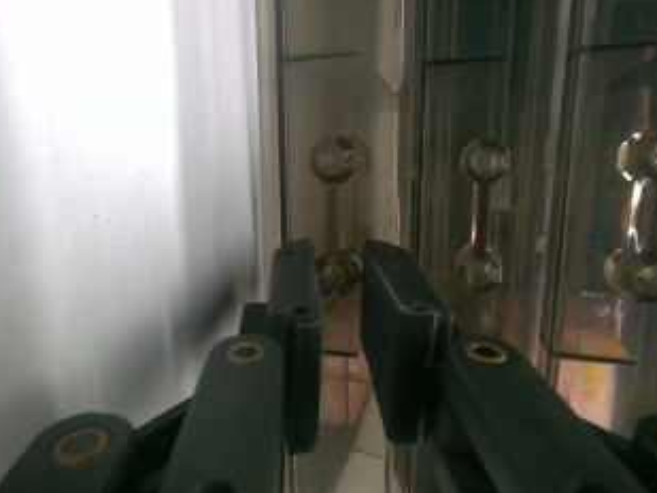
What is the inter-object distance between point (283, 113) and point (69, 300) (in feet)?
0.202

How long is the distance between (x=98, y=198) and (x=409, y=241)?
63 millimetres

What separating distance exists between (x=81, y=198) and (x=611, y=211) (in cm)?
9.4

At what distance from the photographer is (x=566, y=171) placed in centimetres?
9.4

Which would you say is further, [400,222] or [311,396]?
[400,222]

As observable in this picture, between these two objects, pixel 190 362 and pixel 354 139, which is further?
pixel 354 139

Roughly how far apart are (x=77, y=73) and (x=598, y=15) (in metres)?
0.090

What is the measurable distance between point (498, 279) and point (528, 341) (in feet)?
0.050

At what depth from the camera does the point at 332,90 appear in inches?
3.94

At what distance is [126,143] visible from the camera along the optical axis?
0.230ft

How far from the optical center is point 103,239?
0.218 ft

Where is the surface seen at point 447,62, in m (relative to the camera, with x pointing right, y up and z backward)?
(0.024, 0.037, -0.095)

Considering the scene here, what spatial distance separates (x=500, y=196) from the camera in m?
0.096

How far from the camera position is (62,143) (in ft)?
0.191

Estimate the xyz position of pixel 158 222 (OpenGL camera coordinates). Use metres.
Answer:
(-0.030, 0.004, -0.079)

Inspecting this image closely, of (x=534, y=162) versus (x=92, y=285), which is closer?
(x=92, y=285)

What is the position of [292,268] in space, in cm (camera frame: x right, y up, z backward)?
(-0.7, -0.4, -8.9)

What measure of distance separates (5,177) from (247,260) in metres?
0.054

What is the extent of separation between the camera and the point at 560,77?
0.092 m

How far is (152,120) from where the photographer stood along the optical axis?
7.6 cm

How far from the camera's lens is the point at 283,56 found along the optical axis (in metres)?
0.100
